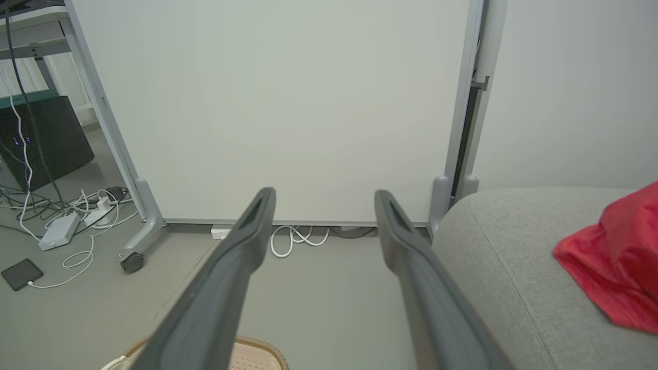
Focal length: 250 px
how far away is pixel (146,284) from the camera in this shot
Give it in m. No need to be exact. 0.73
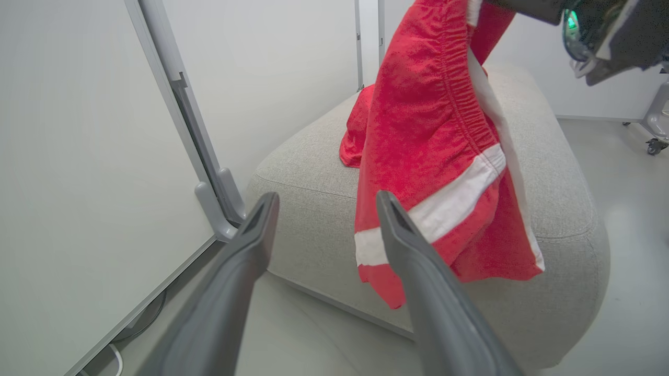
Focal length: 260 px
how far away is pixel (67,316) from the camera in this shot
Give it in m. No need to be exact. 0.44
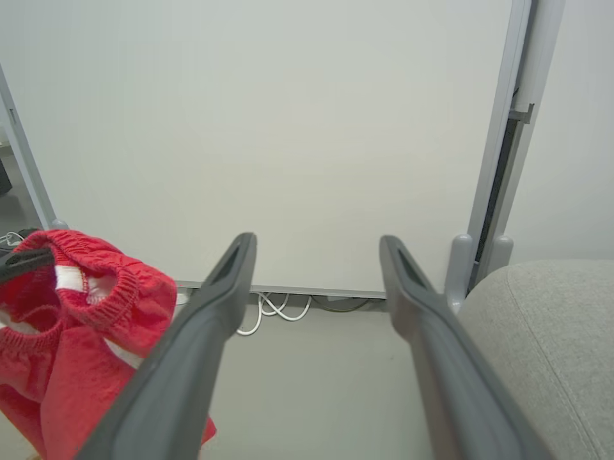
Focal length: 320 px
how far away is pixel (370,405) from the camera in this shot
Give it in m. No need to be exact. 0.58
